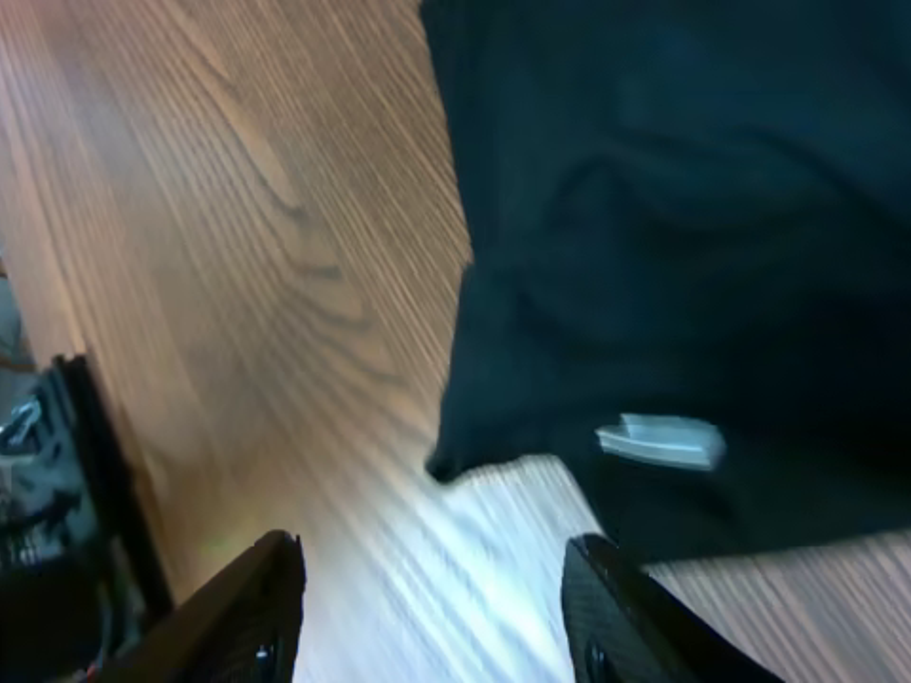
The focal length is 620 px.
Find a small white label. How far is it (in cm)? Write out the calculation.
Pixel: (659, 441)
Edge pixels: (597, 430), (726, 449)
Size in the image = √((726 - 597)² + (449 - 430)²) = 130 px
True size ≈ 4.1 cm
Depth = focal length × true size / size in the image = 620 × 4.1 / 130 = 19.6 cm
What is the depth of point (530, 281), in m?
0.229
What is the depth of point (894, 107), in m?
0.173
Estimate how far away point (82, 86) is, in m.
0.417
